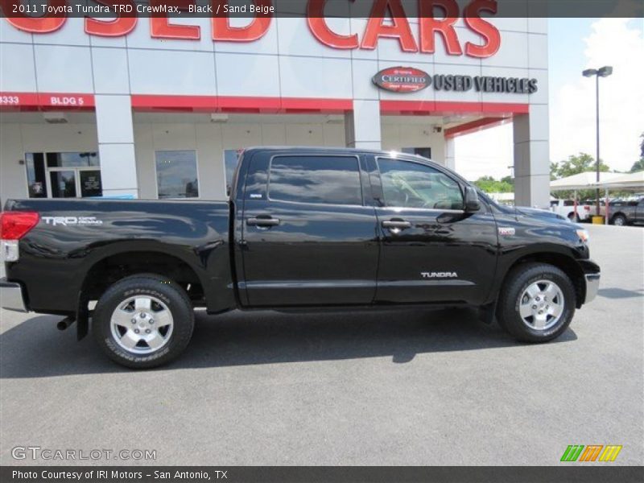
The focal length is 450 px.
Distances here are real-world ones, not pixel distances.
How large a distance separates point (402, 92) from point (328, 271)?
11.0 meters

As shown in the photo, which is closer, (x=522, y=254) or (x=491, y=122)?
(x=522, y=254)

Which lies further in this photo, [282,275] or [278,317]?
[278,317]

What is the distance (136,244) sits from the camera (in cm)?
395

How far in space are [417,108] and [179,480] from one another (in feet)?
43.5

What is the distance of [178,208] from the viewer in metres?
4.02

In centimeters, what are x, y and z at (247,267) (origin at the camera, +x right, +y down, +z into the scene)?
(-67, 24, 411)

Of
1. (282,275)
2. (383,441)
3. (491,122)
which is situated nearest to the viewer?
(383,441)

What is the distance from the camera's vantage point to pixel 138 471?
2645mm

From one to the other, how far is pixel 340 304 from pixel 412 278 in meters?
0.73

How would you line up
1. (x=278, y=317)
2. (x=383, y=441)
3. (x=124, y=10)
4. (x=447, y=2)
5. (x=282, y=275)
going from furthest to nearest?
(x=447, y=2)
(x=124, y=10)
(x=278, y=317)
(x=282, y=275)
(x=383, y=441)

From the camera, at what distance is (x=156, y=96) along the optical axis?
12039 mm

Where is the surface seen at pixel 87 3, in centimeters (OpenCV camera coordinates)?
(-593, -601, 1145)

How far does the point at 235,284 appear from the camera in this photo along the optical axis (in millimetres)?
4137

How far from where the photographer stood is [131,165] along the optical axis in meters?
12.1

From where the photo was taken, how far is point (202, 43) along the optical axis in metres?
12.2

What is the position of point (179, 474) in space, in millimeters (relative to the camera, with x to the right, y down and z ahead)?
(-830, 1354, 2635)

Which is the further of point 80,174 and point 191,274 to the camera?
point 80,174

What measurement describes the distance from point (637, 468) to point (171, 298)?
11.6ft

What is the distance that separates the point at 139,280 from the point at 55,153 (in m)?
14.1

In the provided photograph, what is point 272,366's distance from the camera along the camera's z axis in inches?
163

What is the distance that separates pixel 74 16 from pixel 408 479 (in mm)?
13090

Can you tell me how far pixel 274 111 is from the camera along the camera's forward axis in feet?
43.1
